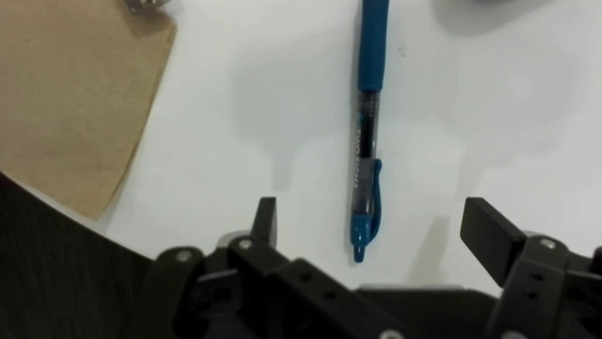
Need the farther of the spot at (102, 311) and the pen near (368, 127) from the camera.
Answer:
spot at (102, 311)
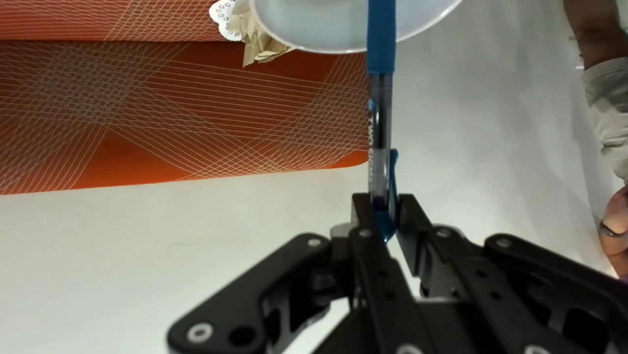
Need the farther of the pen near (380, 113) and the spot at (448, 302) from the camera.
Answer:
pen near (380, 113)
